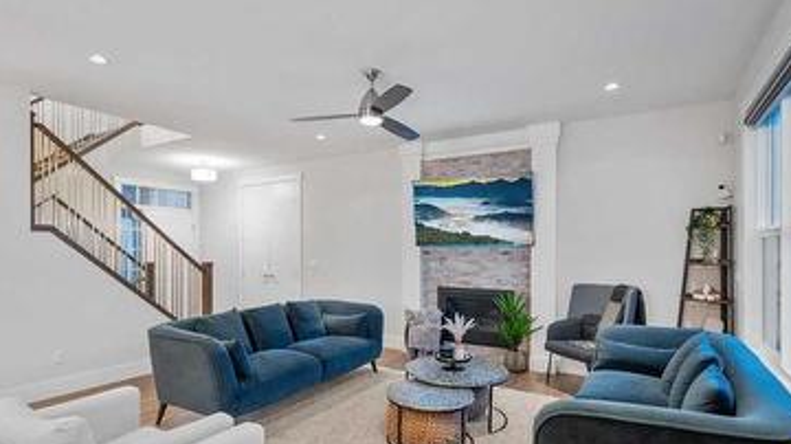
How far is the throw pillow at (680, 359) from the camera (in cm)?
252.5
